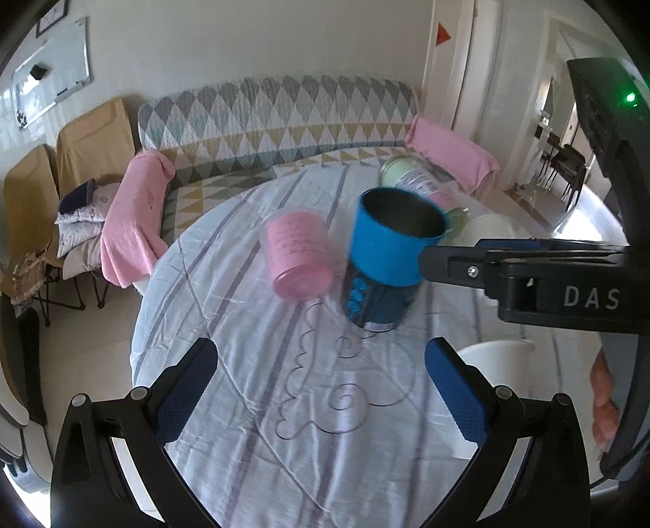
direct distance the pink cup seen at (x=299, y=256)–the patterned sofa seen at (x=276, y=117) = 1094 millimetres
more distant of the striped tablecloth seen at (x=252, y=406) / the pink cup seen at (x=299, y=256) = the pink cup
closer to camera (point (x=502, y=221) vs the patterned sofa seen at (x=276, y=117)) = point (x=502, y=221)
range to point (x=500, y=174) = 1869 millimetres
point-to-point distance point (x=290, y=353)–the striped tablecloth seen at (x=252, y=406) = 54 millimetres
